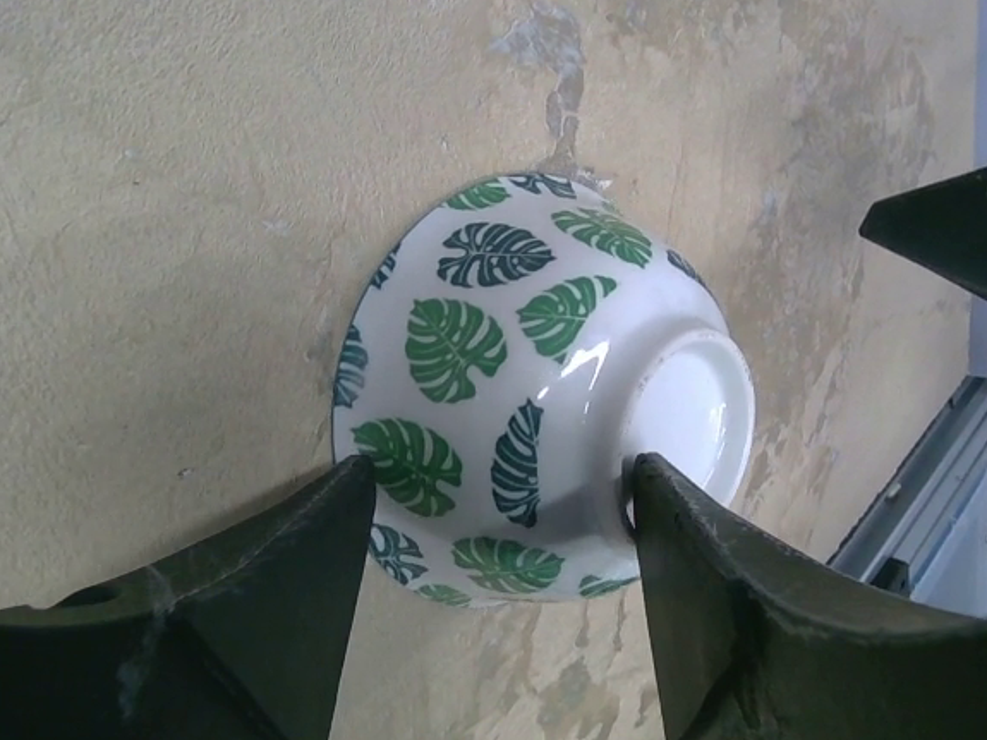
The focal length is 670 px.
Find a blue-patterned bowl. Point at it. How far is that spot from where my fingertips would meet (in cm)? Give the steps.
Where the fingertips would meet: at (501, 470), depth ≈ 14.8 cm
Blue-patterned bowl: at (532, 344), depth ≈ 13.6 cm
Ahead = object depth - fingertip depth = 13.6 - 14.8 = -1.2 cm
Right of the fingertips ≈ 0.7 cm
Down from the fingertips ≈ -2.8 cm
Total distance = sqrt(ahead^2 + right^2 + down^2) = sqrt((-1.2)^2 + 0.7^2 + (-2.8)^2) = 3.1 cm
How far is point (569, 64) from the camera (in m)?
0.183
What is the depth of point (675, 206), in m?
0.224
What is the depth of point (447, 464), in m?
0.139
